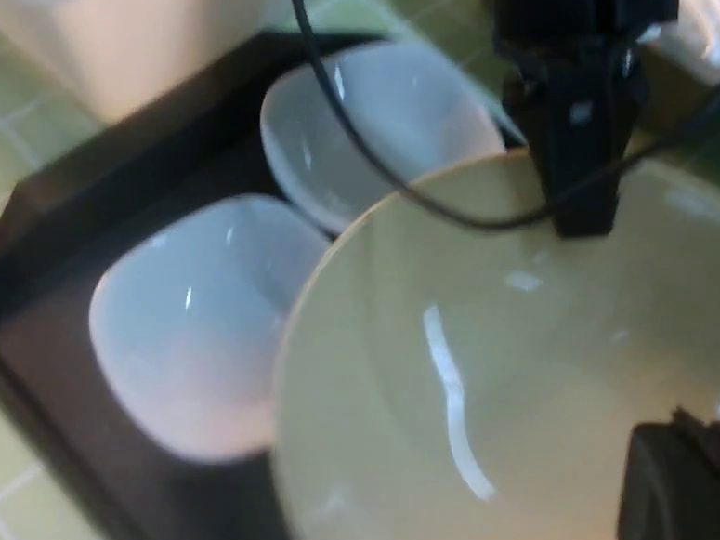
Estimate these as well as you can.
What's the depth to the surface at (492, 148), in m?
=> 0.462
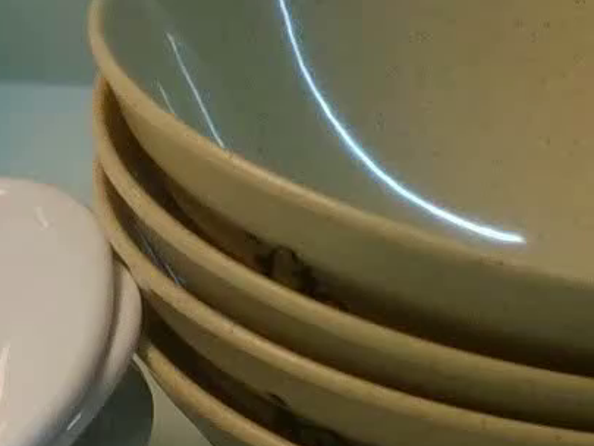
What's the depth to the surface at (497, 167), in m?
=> 0.391
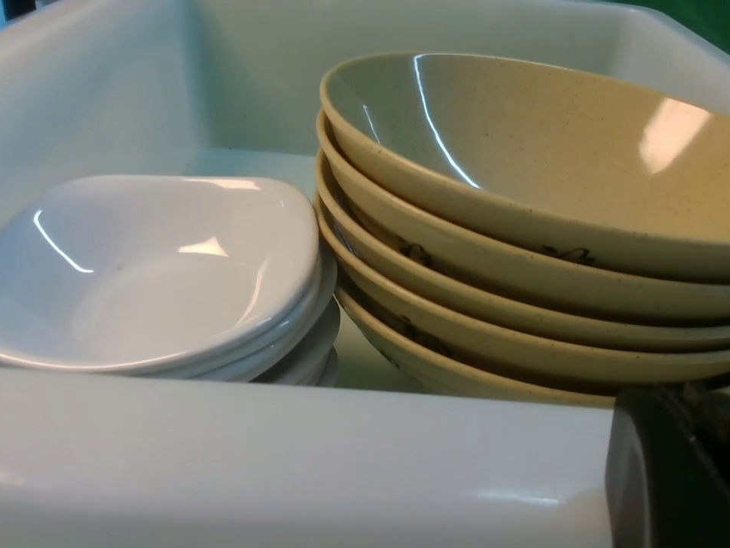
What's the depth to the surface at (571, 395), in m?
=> 0.248
